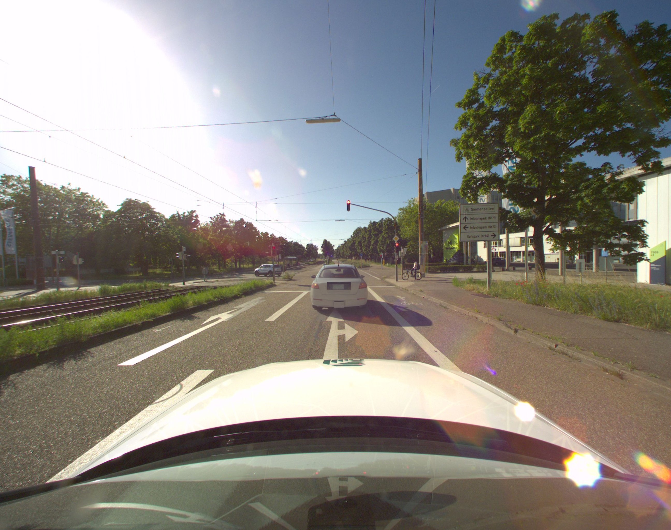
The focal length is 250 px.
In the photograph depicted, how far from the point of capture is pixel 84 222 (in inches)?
1769

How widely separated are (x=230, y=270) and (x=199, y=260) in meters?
6.98

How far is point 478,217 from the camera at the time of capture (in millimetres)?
11976

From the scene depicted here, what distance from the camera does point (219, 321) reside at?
6855 mm

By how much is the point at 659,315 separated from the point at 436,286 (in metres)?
9.69

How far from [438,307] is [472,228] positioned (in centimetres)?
554

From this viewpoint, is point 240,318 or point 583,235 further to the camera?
point 583,235

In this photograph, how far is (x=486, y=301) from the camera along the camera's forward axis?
29.8 ft

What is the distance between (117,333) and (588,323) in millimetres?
10491

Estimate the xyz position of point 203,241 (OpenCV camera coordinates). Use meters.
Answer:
(-26.30, -4.18, 48.15)

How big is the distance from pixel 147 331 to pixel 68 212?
57.6 meters

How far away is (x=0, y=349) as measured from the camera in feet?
12.5

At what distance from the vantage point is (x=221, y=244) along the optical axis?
57.3m

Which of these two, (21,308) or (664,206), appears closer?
(21,308)

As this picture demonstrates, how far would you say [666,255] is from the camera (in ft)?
55.2

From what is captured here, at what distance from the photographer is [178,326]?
6316mm

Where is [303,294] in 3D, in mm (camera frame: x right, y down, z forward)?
(-1810, 1527, 12444)

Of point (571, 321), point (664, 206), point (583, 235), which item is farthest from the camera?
point (664, 206)

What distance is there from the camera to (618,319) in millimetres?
5664

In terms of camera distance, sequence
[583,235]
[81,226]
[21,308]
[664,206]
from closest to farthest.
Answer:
[21,308] < [583,235] < [664,206] < [81,226]

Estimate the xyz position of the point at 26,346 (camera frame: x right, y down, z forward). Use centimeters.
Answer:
(-513, 133, 411)

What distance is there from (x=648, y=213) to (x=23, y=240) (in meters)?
73.1

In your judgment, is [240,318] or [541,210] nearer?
[240,318]
